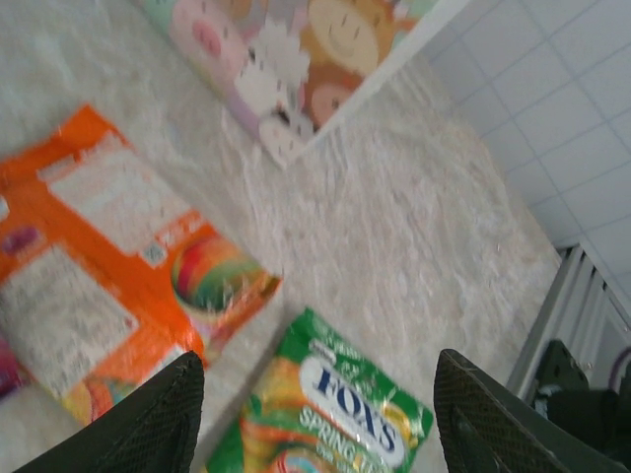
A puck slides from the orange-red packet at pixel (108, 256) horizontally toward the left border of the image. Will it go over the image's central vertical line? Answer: no
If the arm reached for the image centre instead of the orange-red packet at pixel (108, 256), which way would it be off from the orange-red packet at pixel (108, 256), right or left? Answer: right
